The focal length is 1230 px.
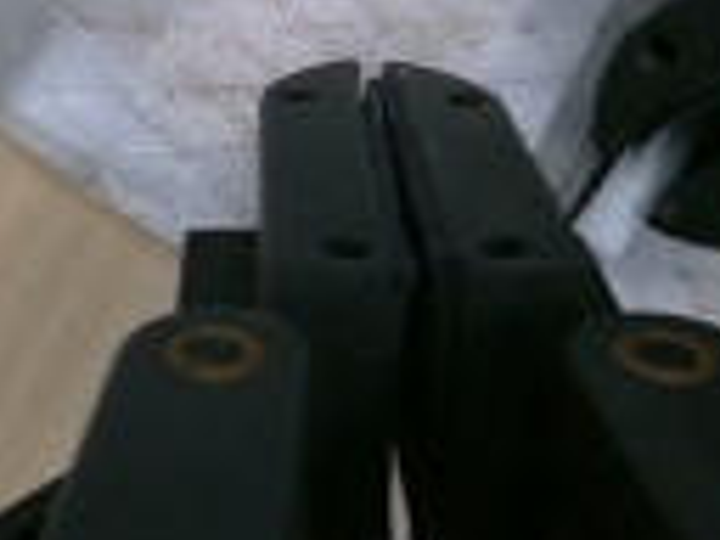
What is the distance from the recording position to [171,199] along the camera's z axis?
11.0 centimetres

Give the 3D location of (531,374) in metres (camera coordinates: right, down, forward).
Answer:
(0.009, 0.006, 0.068)

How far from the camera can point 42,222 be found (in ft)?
0.358

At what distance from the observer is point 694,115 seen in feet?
0.352

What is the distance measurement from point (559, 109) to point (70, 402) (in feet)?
0.175

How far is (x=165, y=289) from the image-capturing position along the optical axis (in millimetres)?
112

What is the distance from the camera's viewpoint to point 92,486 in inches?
2.12

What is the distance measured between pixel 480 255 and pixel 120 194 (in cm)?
5.1

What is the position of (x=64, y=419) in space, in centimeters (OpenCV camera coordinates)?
(-2.7, 1.3, 11.0)

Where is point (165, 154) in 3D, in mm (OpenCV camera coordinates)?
(-18, -11, 109)

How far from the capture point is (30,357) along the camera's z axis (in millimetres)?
109

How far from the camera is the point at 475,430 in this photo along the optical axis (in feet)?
0.223

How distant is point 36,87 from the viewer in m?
0.105

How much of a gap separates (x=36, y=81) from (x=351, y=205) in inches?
1.84

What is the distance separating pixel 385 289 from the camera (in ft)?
0.211
